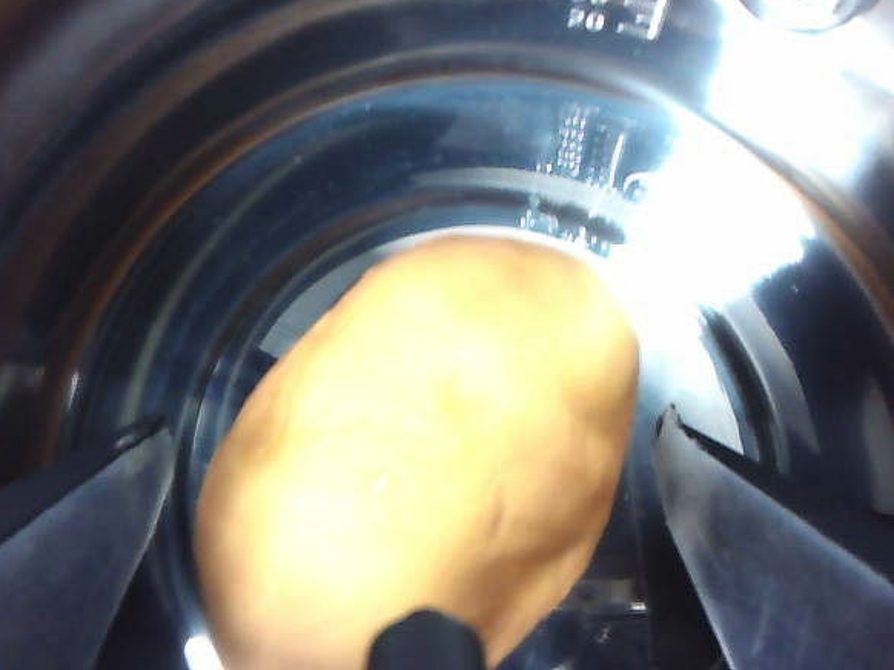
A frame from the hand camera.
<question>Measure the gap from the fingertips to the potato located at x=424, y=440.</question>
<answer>4.6 centimetres.</answer>
